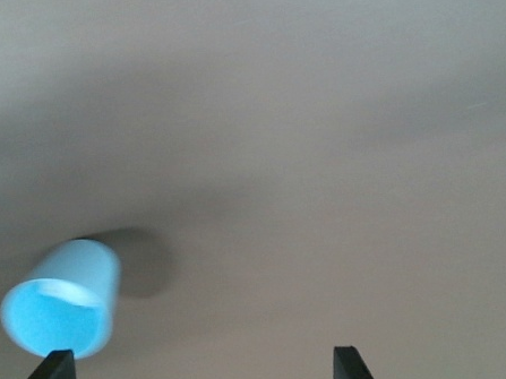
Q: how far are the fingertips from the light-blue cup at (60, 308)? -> 21.3 cm
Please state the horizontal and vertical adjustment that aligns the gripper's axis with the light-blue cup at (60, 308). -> left by 12.2 cm, then down by 4.8 cm
